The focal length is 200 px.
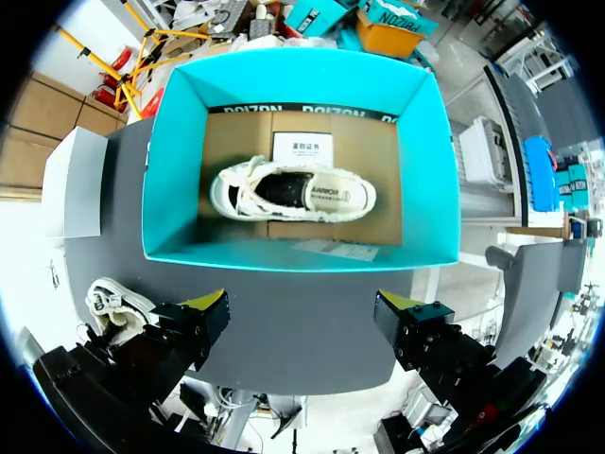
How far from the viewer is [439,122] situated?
0.211 m

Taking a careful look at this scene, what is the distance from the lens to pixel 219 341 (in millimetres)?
348

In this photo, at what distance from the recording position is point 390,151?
342 mm

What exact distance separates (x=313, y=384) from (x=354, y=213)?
395 mm

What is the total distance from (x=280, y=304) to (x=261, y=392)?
271mm

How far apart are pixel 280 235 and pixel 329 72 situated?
28.2 centimetres

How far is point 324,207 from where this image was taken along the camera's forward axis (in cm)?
30.6

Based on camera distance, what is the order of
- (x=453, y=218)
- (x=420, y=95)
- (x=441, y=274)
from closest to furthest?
(x=453, y=218)
(x=420, y=95)
(x=441, y=274)

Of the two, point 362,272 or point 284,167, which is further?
point 362,272

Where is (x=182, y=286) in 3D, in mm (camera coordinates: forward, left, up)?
(347, 251, -127)

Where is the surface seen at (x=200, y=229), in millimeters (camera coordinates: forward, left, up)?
(339, 192, -8)

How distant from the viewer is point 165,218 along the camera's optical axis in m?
0.238

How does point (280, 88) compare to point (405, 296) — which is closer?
point (280, 88)

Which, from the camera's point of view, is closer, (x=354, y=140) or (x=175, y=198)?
(x=175, y=198)

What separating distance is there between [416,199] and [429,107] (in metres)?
0.156

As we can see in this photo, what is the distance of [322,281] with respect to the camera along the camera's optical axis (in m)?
0.350

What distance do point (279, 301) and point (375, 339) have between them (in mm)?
222

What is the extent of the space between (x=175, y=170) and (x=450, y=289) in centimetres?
86.2

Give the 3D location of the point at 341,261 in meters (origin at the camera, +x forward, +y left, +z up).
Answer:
(0.217, -0.042, -0.041)

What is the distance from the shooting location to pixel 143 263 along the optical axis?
345mm

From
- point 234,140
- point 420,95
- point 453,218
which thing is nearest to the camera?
point 453,218

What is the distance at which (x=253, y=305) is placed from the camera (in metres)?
0.349

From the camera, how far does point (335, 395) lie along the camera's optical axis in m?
0.361
